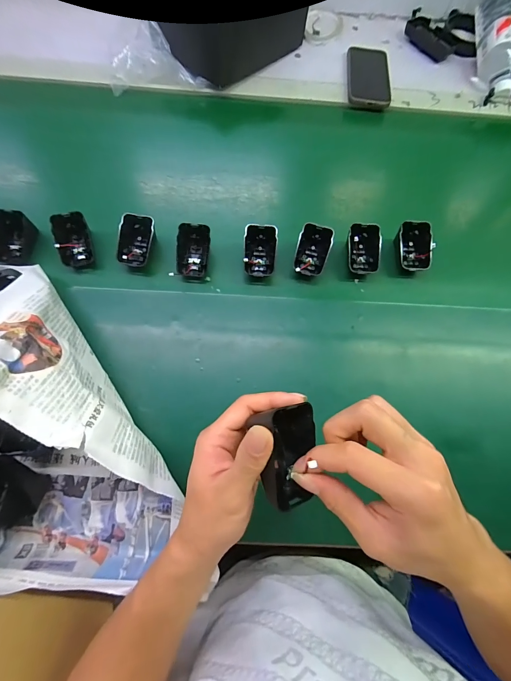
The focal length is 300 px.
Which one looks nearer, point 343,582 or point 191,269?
point 343,582

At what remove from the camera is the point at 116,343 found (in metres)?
0.393

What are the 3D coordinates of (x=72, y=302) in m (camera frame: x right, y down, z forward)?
(-0.245, -0.051, 0.405)

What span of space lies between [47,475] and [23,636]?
0.500 feet

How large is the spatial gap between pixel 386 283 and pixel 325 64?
478mm

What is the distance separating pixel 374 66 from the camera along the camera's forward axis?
57.5 cm

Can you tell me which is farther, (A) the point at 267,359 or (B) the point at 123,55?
(B) the point at 123,55

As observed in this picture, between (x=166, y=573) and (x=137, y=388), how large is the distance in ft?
0.682

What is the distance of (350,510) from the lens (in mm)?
197

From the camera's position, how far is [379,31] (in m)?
0.628

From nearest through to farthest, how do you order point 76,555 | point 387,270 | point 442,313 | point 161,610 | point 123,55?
point 161,610
point 76,555
point 442,313
point 387,270
point 123,55

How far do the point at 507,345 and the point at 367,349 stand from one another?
194 millimetres

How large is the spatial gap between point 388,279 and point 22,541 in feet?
1.831

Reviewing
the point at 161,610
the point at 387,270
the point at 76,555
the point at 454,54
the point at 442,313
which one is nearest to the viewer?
the point at 161,610

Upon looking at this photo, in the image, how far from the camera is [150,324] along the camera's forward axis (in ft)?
1.326

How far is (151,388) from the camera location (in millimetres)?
379

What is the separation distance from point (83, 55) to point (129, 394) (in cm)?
61.0

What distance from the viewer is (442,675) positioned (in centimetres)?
24.4

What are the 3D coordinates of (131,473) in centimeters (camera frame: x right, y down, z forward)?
(-10.7, 11.4, 26.0)

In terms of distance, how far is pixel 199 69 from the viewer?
1.745ft

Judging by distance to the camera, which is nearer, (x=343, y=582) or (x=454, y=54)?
(x=343, y=582)

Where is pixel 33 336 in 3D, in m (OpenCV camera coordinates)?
(-0.188, -0.003, 0.257)

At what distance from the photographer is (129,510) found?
33.8 cm
